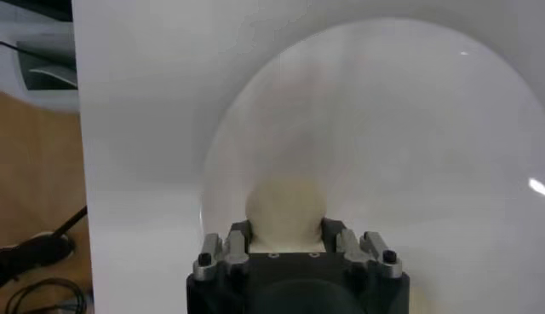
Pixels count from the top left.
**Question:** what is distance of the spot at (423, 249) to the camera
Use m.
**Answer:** About 0.260 m.

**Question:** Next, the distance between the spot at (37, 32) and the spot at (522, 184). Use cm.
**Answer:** About 98.0 cm.

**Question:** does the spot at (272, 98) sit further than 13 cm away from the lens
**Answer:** Yes.

